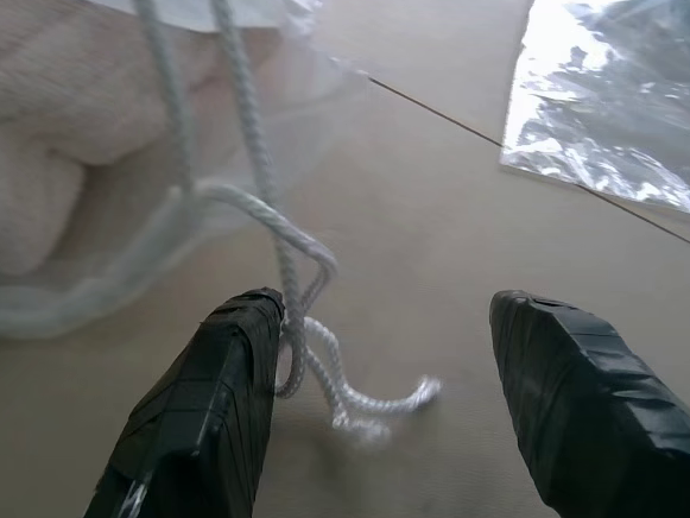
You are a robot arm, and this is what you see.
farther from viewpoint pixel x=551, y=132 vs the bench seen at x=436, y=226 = pixel x=551, y=132
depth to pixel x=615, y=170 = 17.2 centimeters
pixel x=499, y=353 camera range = 9.4 centimeters
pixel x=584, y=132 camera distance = 18.1 centimeters
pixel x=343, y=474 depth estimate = 10.0 centimeters
